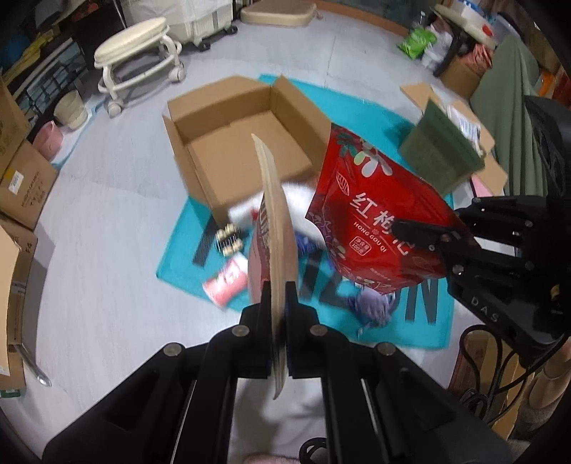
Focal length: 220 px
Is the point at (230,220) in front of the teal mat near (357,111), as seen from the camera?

yes

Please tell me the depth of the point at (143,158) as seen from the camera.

approximately 16.7 inches

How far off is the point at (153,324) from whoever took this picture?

approximately 12.6 inches

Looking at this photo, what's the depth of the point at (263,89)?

approximately 16.8 inches

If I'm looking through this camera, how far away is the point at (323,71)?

approximately 22.4 inches

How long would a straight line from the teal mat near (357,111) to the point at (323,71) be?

approximately 7.8 inches

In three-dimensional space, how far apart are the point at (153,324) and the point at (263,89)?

approximately 20.9 inches

